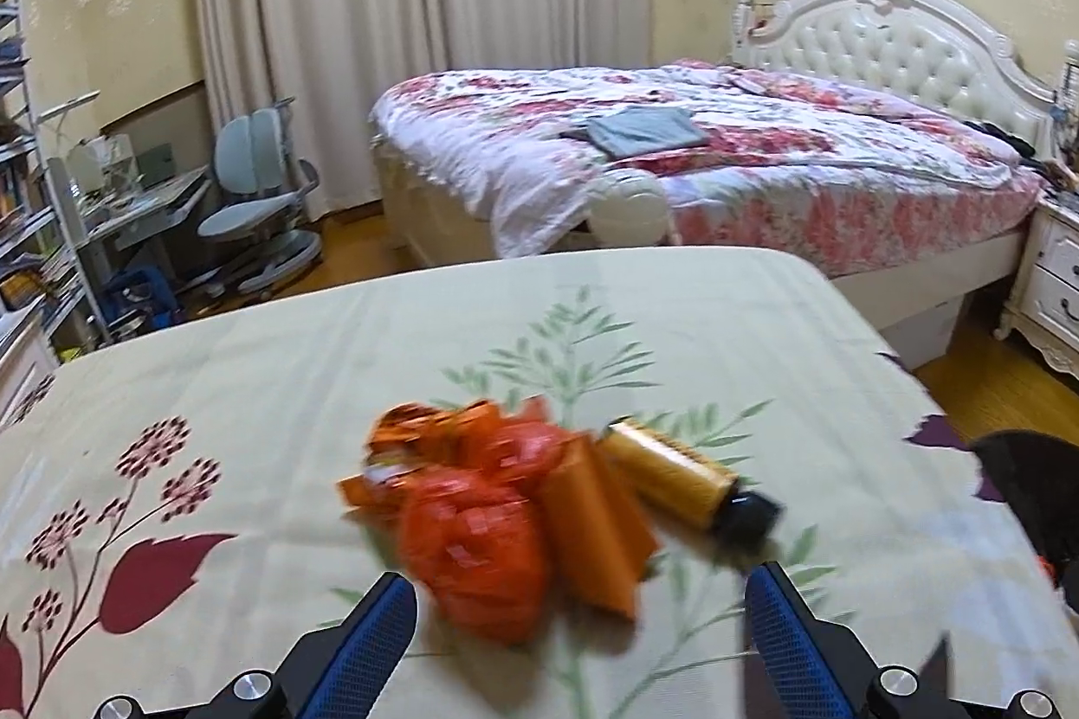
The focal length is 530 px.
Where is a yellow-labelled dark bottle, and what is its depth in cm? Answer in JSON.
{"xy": [669, 472], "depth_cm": 18.2}
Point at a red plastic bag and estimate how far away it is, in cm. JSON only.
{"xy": [473, 539], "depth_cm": 13.7}
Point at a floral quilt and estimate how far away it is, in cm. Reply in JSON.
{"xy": [838, 176], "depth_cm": 70.6}
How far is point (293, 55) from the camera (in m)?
1.78
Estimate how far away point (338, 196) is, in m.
2.38
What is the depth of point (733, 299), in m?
0.32
